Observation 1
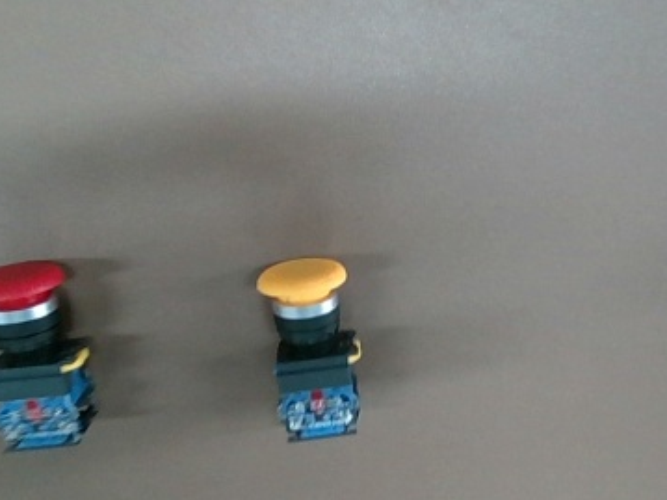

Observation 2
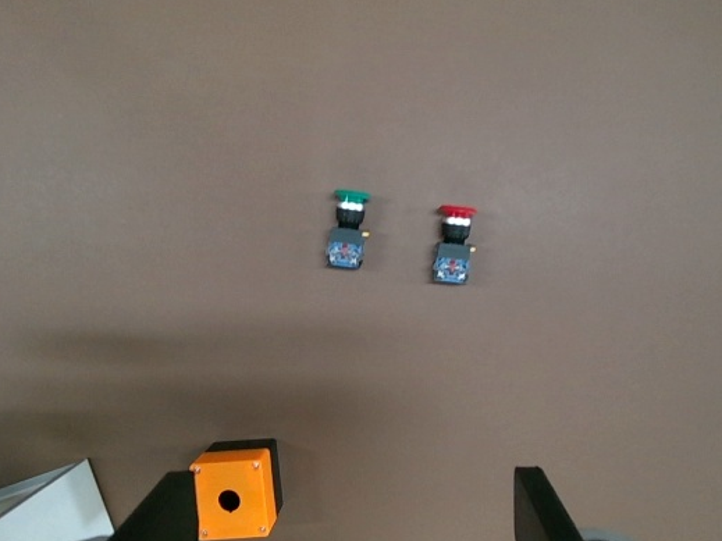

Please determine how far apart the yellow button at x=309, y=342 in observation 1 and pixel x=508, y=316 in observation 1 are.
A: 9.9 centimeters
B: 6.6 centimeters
A
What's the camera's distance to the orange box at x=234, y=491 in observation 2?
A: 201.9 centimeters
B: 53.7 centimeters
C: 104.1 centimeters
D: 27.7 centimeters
B
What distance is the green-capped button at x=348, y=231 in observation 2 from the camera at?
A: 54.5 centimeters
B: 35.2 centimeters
A
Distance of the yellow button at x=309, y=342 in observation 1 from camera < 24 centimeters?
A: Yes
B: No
B
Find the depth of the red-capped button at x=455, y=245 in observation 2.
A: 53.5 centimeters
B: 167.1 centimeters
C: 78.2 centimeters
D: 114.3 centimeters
A
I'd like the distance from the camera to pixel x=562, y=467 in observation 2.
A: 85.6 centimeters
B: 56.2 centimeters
B
